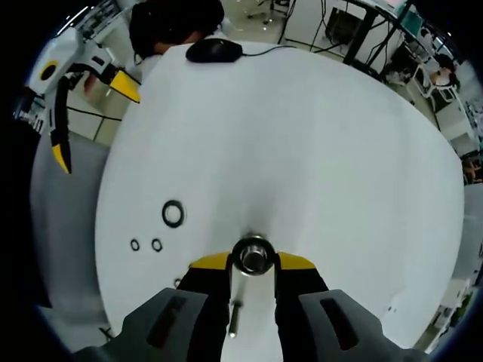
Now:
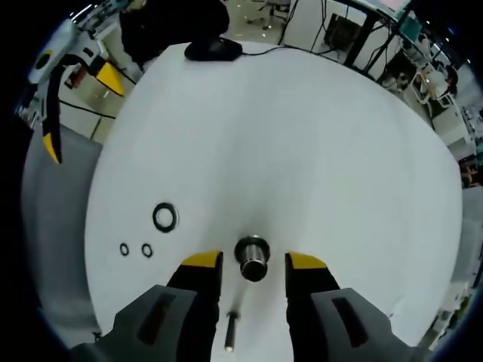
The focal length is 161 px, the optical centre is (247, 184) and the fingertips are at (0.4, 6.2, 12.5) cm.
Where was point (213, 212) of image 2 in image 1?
[218, 209]
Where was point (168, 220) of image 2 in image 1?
[176, 217]
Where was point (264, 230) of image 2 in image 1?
[264, 227]
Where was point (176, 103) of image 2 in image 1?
[180, 106]
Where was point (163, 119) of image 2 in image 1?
[168, 122]
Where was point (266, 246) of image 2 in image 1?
[267, 244]
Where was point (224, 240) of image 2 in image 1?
[228, 236]
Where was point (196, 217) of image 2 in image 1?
[202, 213]
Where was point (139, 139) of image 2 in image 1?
[146, 141]
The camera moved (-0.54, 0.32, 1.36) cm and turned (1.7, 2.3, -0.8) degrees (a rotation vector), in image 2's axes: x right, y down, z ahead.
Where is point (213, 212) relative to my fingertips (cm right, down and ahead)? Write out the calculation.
Same point in image 1: (218, 209)
Lens distortion: small
With the camera's turn undone = (218, 209) rotated by (-1.7, -2.3, 0.8) degrees = (211, 214)
Disparity in x = 211 - 213 = -2 px, too small to triangulate
Estimated depth: about 16.7 cm
Right of the camera = (x - centre x) * depth / focal length = (213 - 247) * 16.7 / 161 = -3.5 cm
Down from the camera = (y - centre y) * depth / focal length = (212 - 184) * 16.7 / 161 = 2.9 cm
Offset = (right, down, depth) - fingertips = (-3.5, 2.9, 16.7) - (0.4, 6.2, 12.5) = (-3.9, -3.3, 4.2) cm
Between the fingers? no
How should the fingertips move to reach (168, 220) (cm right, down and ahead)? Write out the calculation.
Same point in image 1: (176, 217)
Lens distortion: small
With the camera's turn undone = (176, 217) rotated by (-1.7, -2.3, 0.8) degrees = (167, 222)
Disparity in y = 222 - 220 = 2 px, too small to triangulate
Estimated depth: about 16.5 cm
Right of the camera: about -9.1 cm
Down from the camera: about 4.2 cm
Offset = (right, down, depth) - fingertips = (-9.1, 4.2, 16.5) - (0.4, 6.2, 12.5) = (-9.5, -2.0, 4.0) cm
Between the fingers? no
